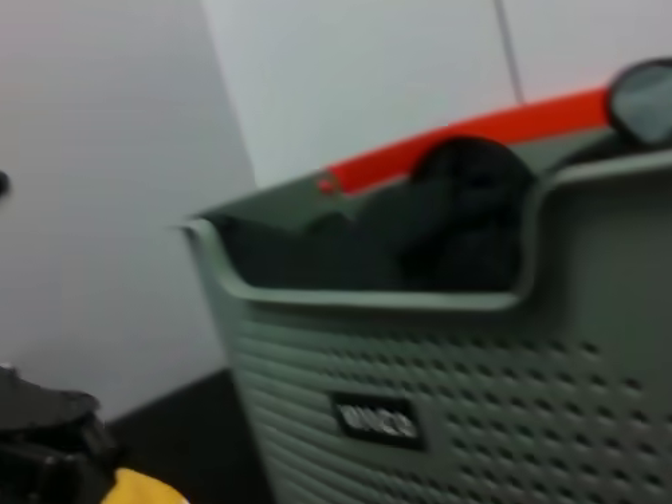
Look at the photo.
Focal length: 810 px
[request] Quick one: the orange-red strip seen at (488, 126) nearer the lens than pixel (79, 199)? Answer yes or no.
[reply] yes
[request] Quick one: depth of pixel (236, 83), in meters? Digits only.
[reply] 0.815
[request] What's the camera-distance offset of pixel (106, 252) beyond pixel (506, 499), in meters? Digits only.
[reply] 0.471
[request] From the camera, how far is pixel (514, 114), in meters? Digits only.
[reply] 0.543
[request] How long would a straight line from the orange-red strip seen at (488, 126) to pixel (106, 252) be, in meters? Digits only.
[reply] 0.381
